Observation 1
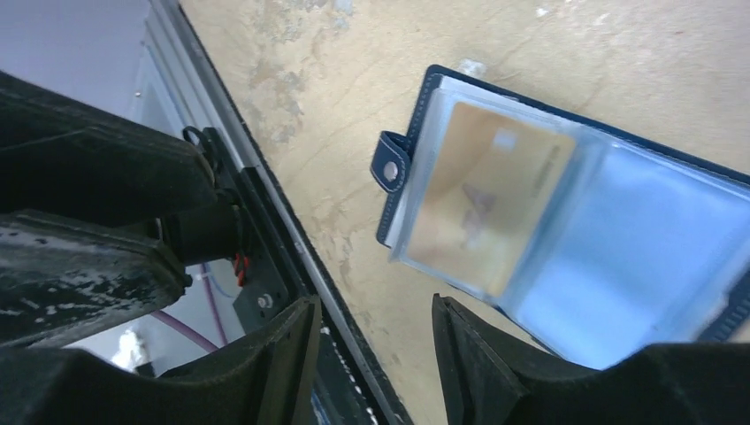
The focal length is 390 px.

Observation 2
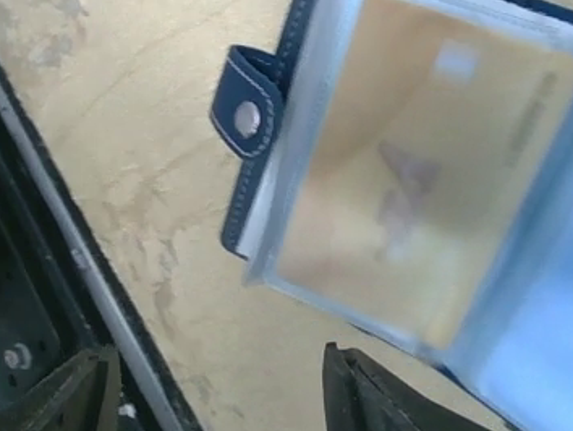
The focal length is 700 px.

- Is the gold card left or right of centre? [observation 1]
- right
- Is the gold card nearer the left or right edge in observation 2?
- right
